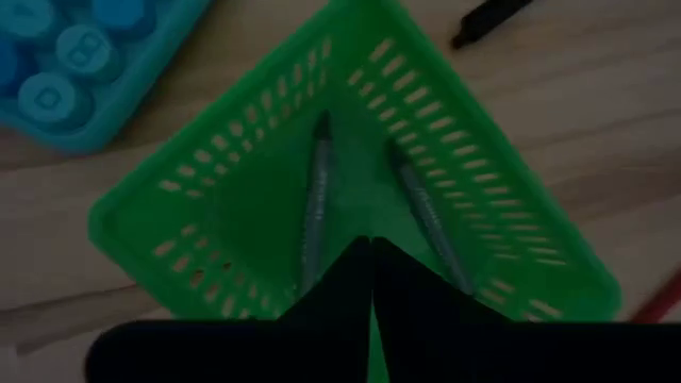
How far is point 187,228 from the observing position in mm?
136

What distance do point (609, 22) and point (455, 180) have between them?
147 mm

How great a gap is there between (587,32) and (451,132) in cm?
13.6

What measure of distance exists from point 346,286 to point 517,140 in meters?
0.157

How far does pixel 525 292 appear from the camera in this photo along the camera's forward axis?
15.5cm

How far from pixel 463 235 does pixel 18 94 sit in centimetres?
18.7

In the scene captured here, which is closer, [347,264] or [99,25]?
[347,264]

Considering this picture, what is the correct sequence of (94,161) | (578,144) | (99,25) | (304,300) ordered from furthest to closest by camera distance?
(578,144) → (94,161) → (99,25) → (304,300)

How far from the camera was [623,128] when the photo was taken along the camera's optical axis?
20.1cm

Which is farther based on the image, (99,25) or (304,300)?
(99,25)

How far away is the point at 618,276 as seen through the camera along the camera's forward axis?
205 millimetres

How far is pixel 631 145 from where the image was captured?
8.00 inches

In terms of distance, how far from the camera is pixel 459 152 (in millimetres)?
134

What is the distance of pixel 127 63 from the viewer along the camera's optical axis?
12.5 centimetres

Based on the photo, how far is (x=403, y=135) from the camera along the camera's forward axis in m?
0.152

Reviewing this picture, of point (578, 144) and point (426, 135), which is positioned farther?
point (578, 144)

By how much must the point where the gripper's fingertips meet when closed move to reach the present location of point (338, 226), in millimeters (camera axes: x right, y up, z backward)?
(-12, 4, -53)

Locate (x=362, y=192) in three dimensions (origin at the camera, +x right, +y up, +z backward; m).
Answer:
(0.009, 0.001, -0.165)

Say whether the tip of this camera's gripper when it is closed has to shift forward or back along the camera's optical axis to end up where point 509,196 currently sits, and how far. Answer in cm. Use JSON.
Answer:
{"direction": "forward", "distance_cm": 2.2}

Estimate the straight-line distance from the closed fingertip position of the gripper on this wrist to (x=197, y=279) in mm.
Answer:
59

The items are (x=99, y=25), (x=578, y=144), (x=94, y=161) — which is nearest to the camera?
(x=99, y=25)

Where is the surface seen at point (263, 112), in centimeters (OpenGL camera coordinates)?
(-2.9, 3.0, -12.4)

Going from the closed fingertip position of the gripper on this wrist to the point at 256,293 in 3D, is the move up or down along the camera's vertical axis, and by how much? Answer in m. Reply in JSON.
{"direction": "down", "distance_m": 0.023}

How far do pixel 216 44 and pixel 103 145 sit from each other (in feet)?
0.205

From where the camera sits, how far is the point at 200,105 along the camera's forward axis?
5.88 inches

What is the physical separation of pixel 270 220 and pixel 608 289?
0.452 feet

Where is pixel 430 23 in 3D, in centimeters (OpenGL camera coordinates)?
(4.4, 8.6, -17.2)
